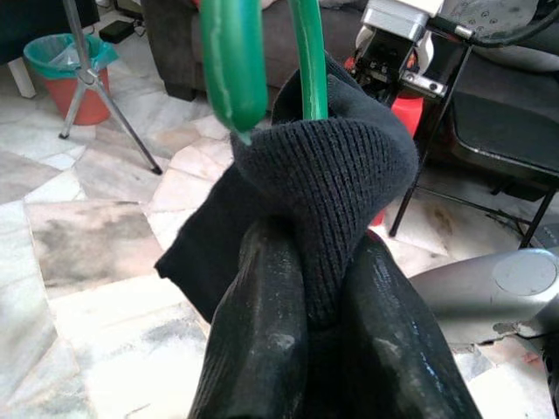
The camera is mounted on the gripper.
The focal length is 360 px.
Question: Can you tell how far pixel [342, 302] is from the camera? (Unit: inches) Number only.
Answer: 2.6

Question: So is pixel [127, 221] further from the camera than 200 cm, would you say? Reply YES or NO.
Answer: NO

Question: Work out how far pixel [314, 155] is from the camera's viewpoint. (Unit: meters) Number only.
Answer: 0.065

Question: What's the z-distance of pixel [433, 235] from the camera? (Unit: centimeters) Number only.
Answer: 127.7

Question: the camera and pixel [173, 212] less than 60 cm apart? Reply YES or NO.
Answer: NO

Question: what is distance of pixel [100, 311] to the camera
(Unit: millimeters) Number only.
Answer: 907

